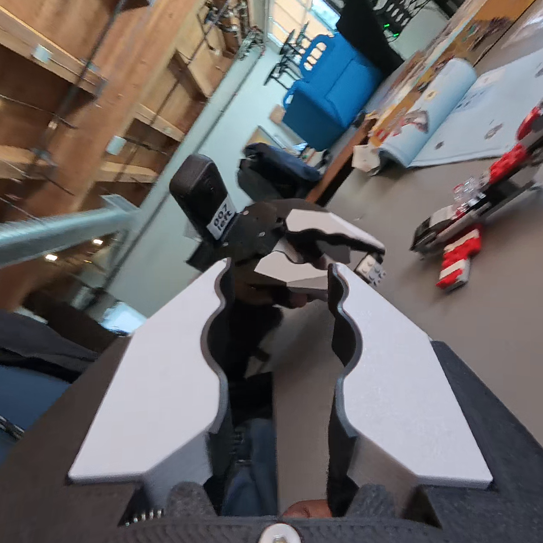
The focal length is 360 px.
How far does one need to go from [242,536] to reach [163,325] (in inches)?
2.34

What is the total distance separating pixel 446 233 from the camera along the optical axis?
0.250 meters

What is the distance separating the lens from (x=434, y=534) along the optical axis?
0.160ft

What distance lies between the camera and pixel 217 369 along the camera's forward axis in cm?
8.4

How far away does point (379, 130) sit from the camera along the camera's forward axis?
57.5cm

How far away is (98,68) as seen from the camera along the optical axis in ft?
15.135

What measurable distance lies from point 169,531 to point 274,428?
0.297 meters

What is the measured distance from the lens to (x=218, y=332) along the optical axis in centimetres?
10.5

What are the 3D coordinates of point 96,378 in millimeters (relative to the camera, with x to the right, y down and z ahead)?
(-39, 25, 81)

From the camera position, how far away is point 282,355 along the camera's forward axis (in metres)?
0.433

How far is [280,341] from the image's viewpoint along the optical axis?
0.481 meters

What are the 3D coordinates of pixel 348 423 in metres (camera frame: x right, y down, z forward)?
(0.016, 0.031, 0.070)
